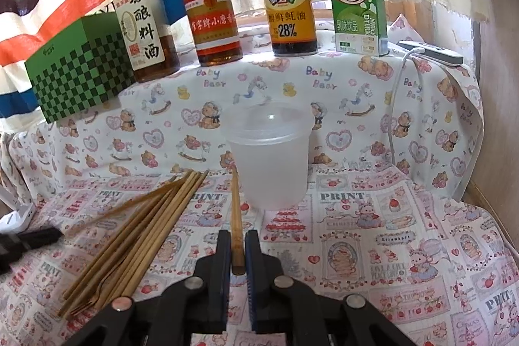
Operator: To push the green drink carton at column 359, row 13 off the nearer of the photo's left and right edges, which side of it do I poke, left or right? Return JSON.
Robot: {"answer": "left"}
Operator: If the translucent plastic cup at column 271, row 163 should be pushed away from the wooden fork at column 85, row 303, do the fingers go on its right or left side in the camera image? Return JSON.
Robot: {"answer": "left"}
Operator: Suppose the robot wants the green drink carton at column 359, row 13 dead centre in its view. Should it rotate the camera right or left? Return JSON.
Robot: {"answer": "right"}
